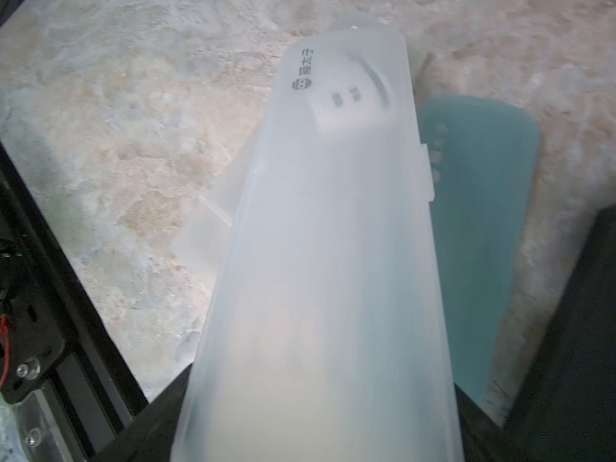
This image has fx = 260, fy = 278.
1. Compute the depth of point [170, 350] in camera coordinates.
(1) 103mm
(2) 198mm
(2)
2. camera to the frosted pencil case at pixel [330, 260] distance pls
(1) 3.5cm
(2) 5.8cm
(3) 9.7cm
(3)
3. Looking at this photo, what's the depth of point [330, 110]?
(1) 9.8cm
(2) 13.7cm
(2)
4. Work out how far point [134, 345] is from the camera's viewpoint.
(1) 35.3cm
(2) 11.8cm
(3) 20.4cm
(3)
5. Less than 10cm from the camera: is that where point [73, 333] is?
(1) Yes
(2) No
(2)
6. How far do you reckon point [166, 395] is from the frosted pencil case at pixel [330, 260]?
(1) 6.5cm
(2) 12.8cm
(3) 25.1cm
(1)
